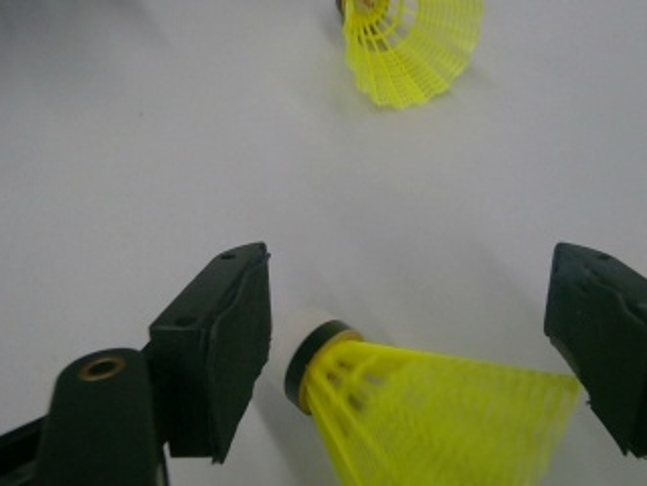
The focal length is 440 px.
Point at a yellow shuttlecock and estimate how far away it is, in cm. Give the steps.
Pixel: (411, 37)
Opposite edges: (346, 54), (470, 54)
Apparent size = 470 − 346 = 124 px
True size ≈ 5.8 cm
Depth = focal length × true size / apparent size = 440 × 5.8 / 124 = 20.6 cm
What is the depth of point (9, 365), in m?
0.136
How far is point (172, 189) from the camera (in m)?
0.175
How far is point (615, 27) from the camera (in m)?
0.255
